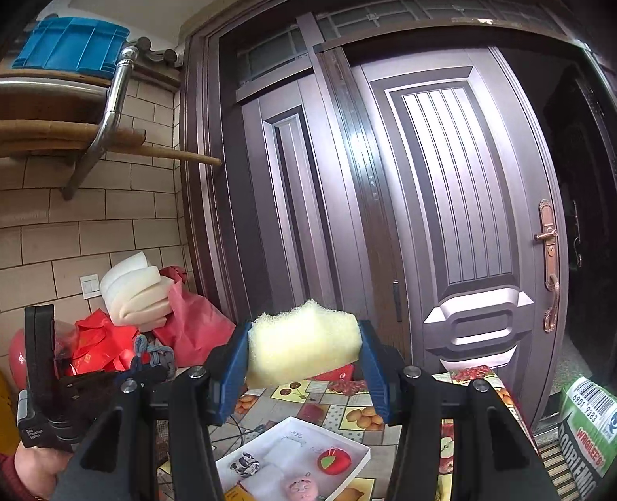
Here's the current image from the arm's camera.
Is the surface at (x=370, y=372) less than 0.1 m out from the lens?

Yes.

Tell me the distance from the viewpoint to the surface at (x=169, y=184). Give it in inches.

42.9 in.

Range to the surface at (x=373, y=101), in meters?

0.866 m.

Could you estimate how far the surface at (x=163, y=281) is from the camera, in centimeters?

71.4 cm.

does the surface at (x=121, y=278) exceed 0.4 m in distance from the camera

Yes.

